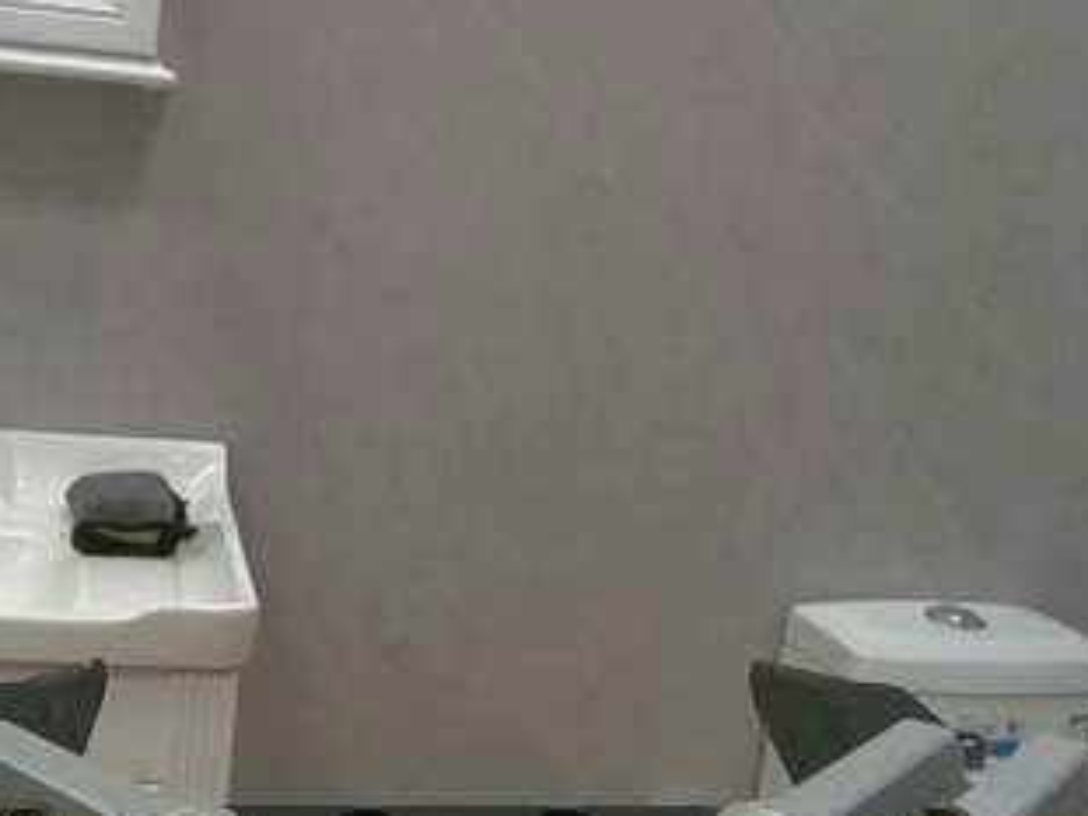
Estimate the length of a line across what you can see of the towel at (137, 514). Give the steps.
Real span: about 10.7 cm
Edges: (68, 514), (187, 514)
Span in the image = 187 - 68 = 119 px
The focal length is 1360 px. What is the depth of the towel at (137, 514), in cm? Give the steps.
Distance = focal length * real span / span in the image = 1360 * 10.7 / 119 = 122.3 cm
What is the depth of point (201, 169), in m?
1.40
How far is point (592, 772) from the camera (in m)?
1.59
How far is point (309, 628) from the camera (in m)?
1.50
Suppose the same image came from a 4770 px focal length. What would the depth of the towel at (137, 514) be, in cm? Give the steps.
Distance = focal length * real span / span in the image = 4770 * 10.7 / 119 = 428.9 cm
